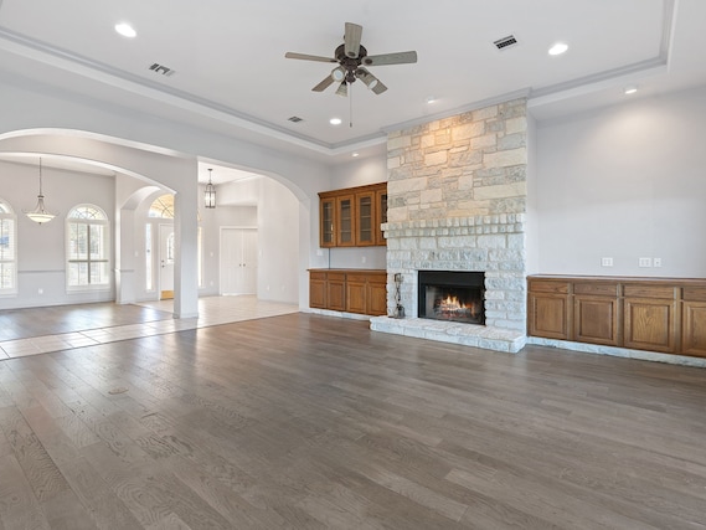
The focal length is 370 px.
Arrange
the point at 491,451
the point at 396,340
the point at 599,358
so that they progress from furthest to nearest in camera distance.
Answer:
the point at 396,340
the point at 599,358
the point at 491,451

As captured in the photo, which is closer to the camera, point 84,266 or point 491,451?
point 491,451

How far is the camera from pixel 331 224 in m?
8.06

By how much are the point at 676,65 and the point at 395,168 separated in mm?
3684

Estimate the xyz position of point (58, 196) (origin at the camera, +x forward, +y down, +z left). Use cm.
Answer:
(898, -167, 721)

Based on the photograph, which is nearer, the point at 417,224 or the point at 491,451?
the point at 491,451

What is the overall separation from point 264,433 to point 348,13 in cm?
355

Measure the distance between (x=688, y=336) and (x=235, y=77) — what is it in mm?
6071

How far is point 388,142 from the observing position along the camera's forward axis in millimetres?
6473

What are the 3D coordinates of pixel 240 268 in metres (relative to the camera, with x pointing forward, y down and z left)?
(11.61, 0.12, 3.56)

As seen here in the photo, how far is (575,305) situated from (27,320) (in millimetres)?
9257

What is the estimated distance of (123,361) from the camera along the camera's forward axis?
14.0ft

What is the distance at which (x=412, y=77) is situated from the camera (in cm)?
458

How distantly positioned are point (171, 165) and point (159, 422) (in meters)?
5.82

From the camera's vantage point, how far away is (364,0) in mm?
3156

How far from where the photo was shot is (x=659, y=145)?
4.77m

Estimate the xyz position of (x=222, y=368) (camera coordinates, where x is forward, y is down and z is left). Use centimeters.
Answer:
(403, 113, 142)

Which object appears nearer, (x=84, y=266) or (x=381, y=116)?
(x=381, y=116)

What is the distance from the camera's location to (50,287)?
29.3ft

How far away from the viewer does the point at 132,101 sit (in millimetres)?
4848

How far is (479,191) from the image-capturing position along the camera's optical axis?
5.46 metres

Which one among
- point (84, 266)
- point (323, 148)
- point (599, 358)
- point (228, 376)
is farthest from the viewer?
point (84, 266)

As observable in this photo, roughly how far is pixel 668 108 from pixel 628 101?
1.46ft
